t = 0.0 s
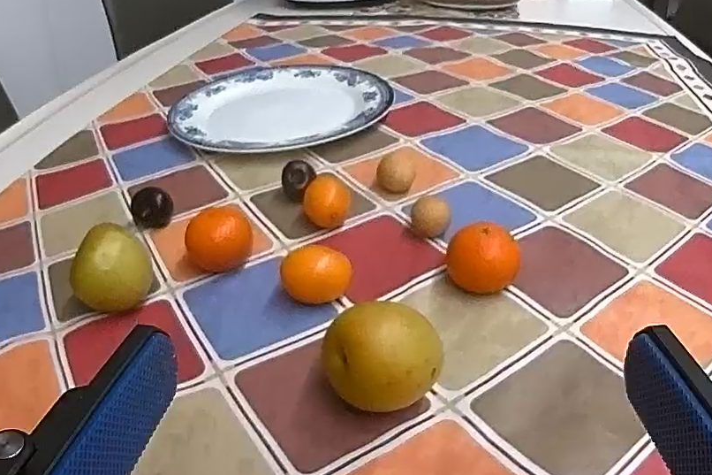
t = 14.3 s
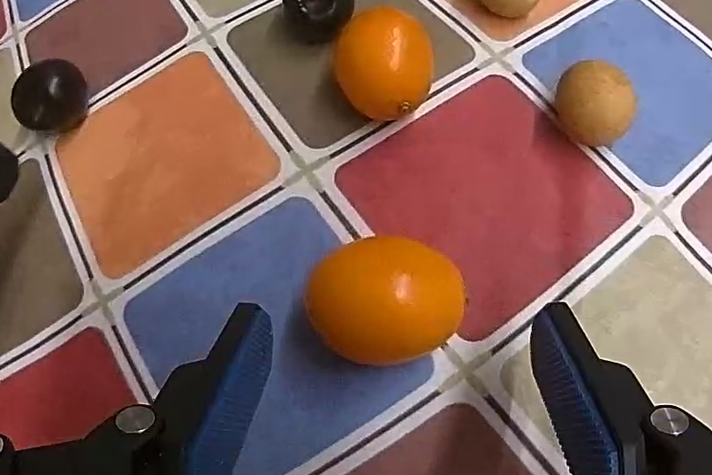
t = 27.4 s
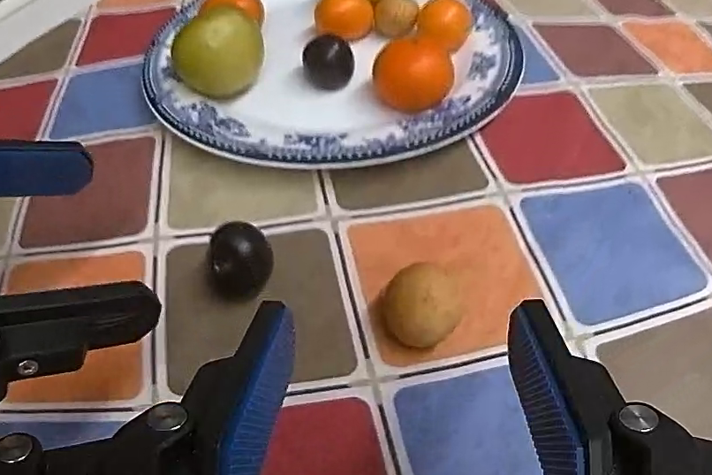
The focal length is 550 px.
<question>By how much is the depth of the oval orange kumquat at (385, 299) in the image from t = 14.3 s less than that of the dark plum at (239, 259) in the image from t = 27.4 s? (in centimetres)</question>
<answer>6.3</answer>
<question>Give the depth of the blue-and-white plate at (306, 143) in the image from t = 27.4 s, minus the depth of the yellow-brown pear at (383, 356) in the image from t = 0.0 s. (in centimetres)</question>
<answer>3.9</answer>
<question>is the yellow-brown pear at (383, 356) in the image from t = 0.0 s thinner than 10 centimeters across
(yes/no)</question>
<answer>yes</answer>
